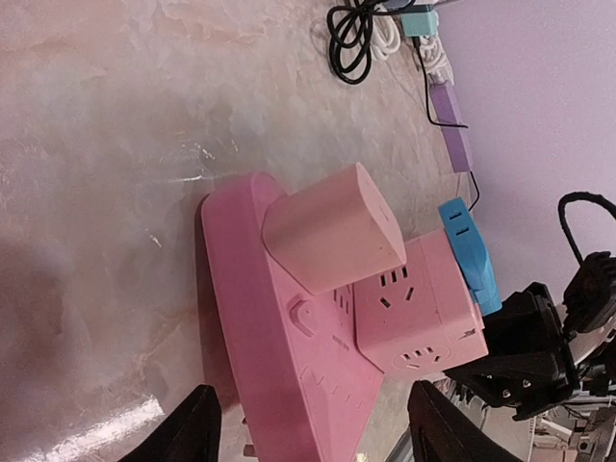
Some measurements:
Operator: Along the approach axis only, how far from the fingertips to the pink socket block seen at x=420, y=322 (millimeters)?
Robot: Roughly 56 millimeters.
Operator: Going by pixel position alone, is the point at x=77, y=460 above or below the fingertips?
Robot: The point at x=77, y=460 appears below the fingertips in the shot.
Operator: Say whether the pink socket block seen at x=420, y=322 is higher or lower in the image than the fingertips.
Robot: In the image, the pink socket block seen at x=420, y=322 appears higher than the fingertips.
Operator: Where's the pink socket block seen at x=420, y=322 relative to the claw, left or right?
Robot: Confirmed: right.
